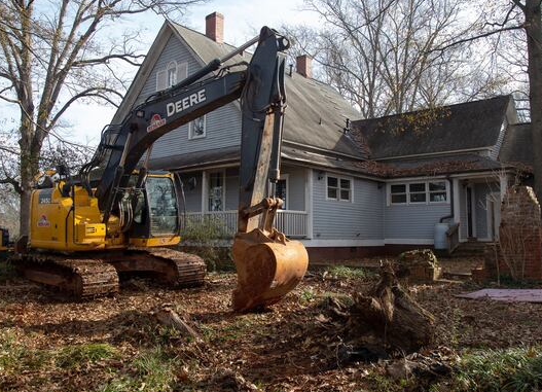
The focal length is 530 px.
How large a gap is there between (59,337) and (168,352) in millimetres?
1840

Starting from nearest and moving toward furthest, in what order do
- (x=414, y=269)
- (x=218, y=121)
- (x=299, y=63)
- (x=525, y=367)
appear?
(x=525, y=367)
(x=414, y=269)
(x=218, y=121)
(x=299, y=63)

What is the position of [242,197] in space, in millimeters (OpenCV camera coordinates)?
(-385, 13, 7119)

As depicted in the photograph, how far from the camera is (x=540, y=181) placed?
44.7 ft

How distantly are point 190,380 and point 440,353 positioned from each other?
231 cm

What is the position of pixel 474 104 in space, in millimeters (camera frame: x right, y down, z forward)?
(8616, -3876, 22603)

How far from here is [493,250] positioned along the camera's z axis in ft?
38.6

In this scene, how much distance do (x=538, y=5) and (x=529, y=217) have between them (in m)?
6.49

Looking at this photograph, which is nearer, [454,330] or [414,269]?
[454,330]

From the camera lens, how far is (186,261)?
1030cm

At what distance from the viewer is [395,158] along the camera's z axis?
22313mm

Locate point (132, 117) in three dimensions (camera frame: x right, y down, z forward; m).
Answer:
(-2.58, -1.45, 9.87)

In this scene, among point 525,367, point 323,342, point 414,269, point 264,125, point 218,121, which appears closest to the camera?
point 525,367

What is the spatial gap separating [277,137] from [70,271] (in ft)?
16.1

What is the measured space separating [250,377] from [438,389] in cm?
173

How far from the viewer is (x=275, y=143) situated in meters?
7.32

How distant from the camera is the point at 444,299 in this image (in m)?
9.00

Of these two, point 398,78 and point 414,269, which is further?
point 398,78

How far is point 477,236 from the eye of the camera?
809 inches

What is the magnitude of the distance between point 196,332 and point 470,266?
36.9ft

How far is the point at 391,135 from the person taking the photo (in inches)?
923

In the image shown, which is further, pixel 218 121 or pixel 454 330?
pixel 218 121

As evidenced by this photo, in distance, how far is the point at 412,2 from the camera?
2594 centimetres
